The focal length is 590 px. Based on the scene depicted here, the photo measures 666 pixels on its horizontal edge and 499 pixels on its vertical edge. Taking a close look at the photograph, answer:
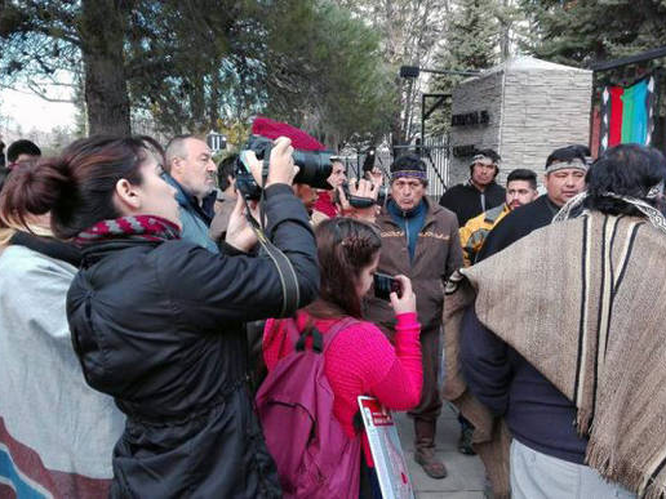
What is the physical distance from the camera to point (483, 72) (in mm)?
7935

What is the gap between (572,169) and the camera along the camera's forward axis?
3.13m

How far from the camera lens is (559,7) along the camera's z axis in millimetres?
13062

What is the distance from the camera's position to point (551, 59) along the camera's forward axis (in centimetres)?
1322

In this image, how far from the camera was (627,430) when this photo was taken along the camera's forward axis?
149cm

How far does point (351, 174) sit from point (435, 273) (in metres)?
11.1

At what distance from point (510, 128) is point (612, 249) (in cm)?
593

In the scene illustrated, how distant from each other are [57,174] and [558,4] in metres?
14.2

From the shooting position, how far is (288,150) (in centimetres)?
147

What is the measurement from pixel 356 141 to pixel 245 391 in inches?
795

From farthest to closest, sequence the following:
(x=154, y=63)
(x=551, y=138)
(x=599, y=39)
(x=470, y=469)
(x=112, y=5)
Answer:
(x=599, y=39), (x=551, y=138), (x=154, y=63), (x=112, y=5), (x=470, y=469)

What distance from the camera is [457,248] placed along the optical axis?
140 inches

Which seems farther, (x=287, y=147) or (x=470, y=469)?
(x=470, y=469)

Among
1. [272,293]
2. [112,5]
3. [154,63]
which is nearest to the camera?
[272,293]

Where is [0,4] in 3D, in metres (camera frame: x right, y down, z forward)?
(-2.64, -1.95, 4.68)

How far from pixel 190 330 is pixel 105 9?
13.1ft

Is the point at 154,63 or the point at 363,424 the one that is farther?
the point at 154,63

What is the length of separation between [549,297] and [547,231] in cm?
19

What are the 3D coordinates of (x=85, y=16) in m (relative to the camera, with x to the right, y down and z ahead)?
(-1.83, -1.73, 4.37)

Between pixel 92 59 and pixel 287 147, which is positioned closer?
pixel 287 147

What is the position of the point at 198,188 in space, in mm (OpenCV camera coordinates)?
(-652, -293, 2853)

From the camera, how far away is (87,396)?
165 cm

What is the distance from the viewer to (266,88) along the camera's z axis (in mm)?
6114
